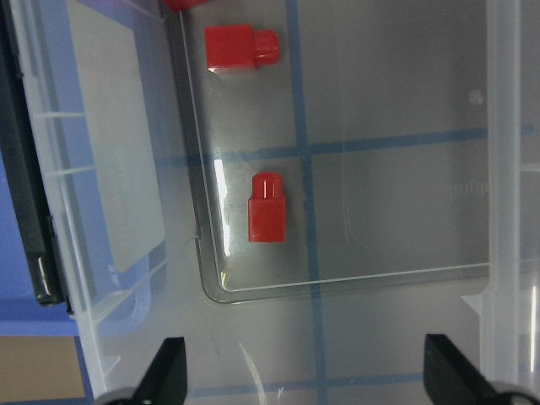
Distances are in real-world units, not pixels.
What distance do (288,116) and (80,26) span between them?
181 mm

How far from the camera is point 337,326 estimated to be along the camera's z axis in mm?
381

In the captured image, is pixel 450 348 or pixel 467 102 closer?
pixel 450 348

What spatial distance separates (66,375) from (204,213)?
22.3 centimetres

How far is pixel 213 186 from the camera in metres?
0.356

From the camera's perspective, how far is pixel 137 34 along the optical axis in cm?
27.4

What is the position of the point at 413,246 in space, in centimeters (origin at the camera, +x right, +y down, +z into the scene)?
(13.2, 4.0, 36.5)

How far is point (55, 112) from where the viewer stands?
7.30 inches

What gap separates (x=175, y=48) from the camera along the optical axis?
333mm

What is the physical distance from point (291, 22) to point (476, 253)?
0.267 metres

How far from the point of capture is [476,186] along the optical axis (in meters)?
0.353

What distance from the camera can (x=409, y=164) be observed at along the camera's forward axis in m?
0.350

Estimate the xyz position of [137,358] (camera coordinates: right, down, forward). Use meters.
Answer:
(-0.083, 0.095, 0.241)

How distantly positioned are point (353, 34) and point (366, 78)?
38mm

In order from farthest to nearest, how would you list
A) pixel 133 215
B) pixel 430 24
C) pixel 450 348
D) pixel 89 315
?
pixel 430 24
pixel 133 215
pixel 89 315
pixel 450 348

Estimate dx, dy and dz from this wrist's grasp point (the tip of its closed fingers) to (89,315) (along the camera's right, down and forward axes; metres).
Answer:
(-0.105, -0.001, 0.038)

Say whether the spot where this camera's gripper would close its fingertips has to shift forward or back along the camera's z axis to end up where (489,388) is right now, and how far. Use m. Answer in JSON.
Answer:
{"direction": "back", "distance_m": 0.050}

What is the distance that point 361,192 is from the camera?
0.356 m

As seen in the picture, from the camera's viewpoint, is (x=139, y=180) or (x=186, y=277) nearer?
(x=139, y=180)

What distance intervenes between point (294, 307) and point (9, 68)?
0.291m

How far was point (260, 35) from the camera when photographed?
303 mm

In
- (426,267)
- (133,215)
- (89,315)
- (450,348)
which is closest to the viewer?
(450,348)

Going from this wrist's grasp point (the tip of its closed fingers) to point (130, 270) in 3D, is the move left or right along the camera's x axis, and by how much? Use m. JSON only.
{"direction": "left", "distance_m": 0.098}

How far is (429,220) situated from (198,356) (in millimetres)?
257

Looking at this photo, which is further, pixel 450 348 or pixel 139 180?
pixel 139 180

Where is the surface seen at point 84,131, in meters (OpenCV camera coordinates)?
(-0.097, -0.038, 0.202)

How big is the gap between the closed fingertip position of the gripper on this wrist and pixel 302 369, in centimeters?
25.5
